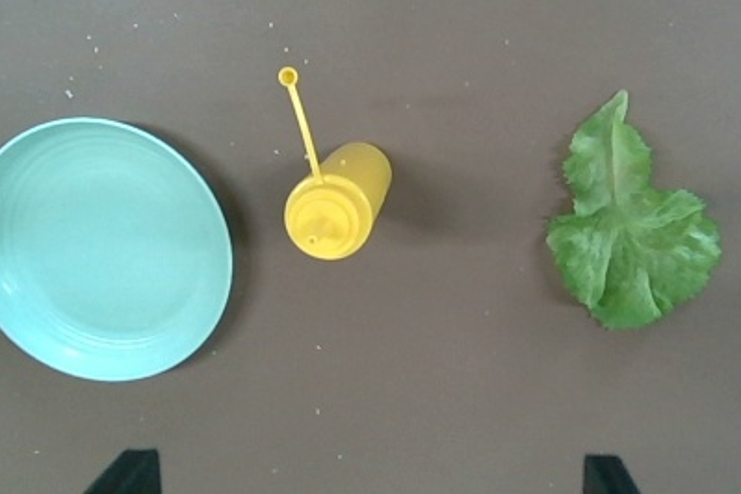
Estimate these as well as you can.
> Could the gripper sweep through the whole left half of the photo and hit the mint-green plate @ <97, 244>?
yes
> If the leaf slid sideways at a constant speed, which way, right or left, would get it out of the photo later?
left
> Would a coin placed midway between the leaf and the yellow squeeze bottle @ <333, 207> be on the left of the yellow squeeze bottle @ <333, 207> in the photo?
no
> If the frame stays fixed, which way must the picture move to put the mint-green plate @ <97, 244> in the centre, right or left?
right
